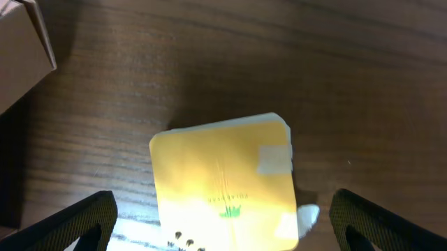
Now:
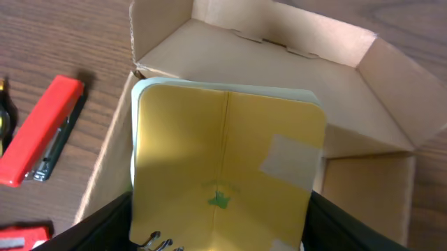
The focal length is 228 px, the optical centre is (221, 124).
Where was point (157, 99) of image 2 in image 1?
moved
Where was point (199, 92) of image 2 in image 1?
moved
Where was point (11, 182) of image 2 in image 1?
out of view
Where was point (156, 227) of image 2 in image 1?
moved
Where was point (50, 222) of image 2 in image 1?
out of view
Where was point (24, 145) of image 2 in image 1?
out of view
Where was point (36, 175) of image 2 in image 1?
out of view
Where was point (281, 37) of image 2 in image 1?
out of view
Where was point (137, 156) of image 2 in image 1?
moved
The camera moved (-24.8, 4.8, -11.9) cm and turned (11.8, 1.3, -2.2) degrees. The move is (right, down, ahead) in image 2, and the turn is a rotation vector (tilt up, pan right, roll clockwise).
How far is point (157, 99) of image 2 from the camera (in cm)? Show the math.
In image 1: it moved, so can't triangulate
Depth by eye ≈ 8.2 cm
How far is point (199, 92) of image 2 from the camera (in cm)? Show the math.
In image 1: it moved, so can't triangulate
Depth by eye ≈ 8.4 cm
